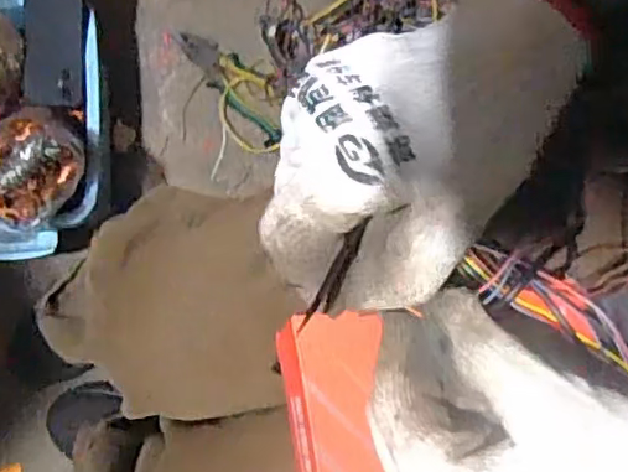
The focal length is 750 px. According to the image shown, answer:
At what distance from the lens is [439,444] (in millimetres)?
268

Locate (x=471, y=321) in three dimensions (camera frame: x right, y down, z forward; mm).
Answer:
(56, 30, 278)

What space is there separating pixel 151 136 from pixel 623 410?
29.15 inches

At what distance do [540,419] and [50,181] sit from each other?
0.538m

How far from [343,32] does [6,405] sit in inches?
23.49

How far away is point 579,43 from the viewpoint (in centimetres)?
27.3

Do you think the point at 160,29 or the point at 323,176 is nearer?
the point at 323,176

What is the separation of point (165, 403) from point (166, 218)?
0.118 metres

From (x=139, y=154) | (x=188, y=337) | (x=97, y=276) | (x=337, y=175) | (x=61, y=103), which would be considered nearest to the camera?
(x=337, y=175)

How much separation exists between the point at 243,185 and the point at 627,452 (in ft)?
2.252

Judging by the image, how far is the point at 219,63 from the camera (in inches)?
36.28

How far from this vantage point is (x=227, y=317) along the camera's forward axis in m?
0.420

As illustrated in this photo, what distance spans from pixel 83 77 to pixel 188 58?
0.593 ft

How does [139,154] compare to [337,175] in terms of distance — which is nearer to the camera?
[337,175]

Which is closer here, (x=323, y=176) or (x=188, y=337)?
(x=323, y=176)

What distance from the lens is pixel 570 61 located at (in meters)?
0.273

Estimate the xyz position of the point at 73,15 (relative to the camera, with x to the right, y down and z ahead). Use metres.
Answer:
(-0.255, -0.234, 0.762)

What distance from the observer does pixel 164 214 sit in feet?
1.618

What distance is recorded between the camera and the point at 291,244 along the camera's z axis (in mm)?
269

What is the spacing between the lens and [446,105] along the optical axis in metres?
0.257

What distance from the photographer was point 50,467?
2.831 ft

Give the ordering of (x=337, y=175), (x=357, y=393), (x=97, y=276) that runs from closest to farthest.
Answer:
(x=337, y=175)
(x=357, y=393)
(x=97, y=276)

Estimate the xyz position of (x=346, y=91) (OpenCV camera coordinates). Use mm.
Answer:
(11, -51, 261)
